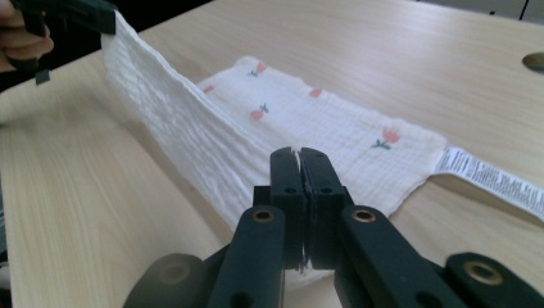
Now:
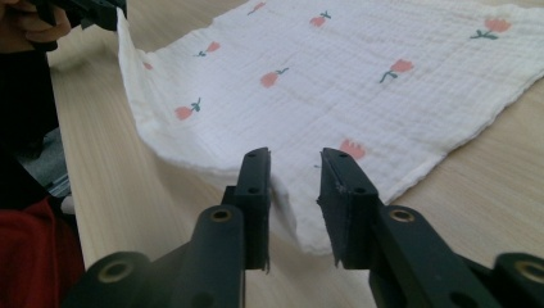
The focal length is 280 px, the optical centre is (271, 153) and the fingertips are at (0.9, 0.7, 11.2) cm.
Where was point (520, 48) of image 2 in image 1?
[404, 161]
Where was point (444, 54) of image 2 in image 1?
[352, 160]
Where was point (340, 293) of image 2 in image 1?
out of view
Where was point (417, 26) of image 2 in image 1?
[335, 129]
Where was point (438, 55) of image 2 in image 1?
[347, 161]
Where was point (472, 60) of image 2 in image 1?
[371, 169]
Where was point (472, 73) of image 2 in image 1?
[370, 182]
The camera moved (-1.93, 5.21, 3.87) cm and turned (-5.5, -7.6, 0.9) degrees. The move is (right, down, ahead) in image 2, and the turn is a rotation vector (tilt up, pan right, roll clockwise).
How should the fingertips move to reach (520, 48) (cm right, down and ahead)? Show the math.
Same point in image 1: (404, 161)
Lens distortion: small
With the camera's turn undone = (404, 161) rotated by (5.5, 7.6, -0.9) degrees = (453, 131)
Parallax in y = 131 − 48 = 83 px
Pixels from centre = 131 − 153 = -22 px
Depth = (focal length × move down − pixels from centre × move ahead) ÷ parallax = (280 × 5.21 − (-22) × 3.87) ÷ 83 = (1458.8 − (-85.14)) ÷ 83 = 1543.94 ÷ 83 = 18.6 cm
Right of the camera ≈ 16.7 cm
Down from the camera ≈ -7.1 cm
From the fingertips = (right, down, depth) − fingertips = (16.7, -7.1, 18.6) − (0.9, 0.7, 11.2) = (15.8, -7.8, 7.4) cm
Between the fingers? no
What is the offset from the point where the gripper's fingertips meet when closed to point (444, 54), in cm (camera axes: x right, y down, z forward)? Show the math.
Same point in image 1: (352, 160)
Lens distortion: small
With the camera's turn undone = (352, 160) rotated by (5.5, 7.6, -0.9) degrees = (394, 131)
Parallax in y = 131 − 54 = 77 px
Pixels from centre = 131 − 153 = -22 px
Depth = (focal length × move down − pixels from centre × move ahead) ÷ parallax = (280 × 5.21 − (-22) × 3.87) ÷ 77 = (1458.8 − (-85.14)) ÷ 77 = 1543.94 ÷ 77 = 20.1 cm
Right of the camera ≈ 12.6 cm
Down from the camera ≈ -7.2 cm
From the fingertips = (right, down, depth) − fingertips = (12.6, -7.2, 20.1) − (0.9, 0.7, 11.2) = (11.7, -7.9, 8.9) cm
Between the fingers? no
